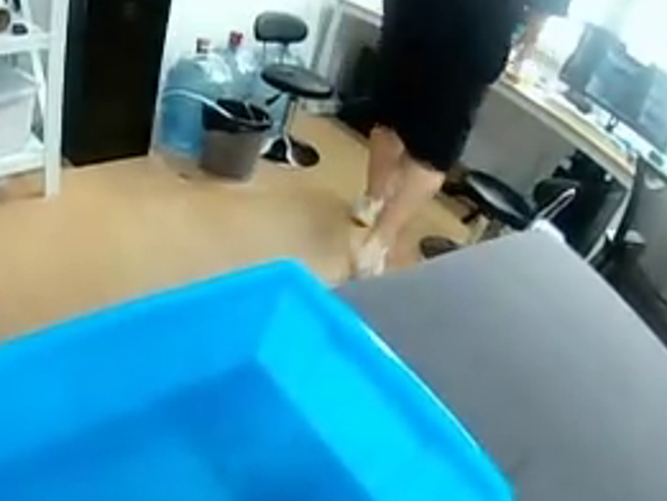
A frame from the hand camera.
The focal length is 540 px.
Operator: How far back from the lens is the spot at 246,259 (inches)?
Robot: 63.7 in
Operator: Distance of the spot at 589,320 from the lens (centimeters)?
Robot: 55.4 cm
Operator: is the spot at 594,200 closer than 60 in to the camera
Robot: no
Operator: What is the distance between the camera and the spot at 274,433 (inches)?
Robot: 10.8 in
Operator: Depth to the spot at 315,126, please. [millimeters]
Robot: 2794 mm
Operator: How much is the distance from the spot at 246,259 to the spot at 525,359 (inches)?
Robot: 49.6 in
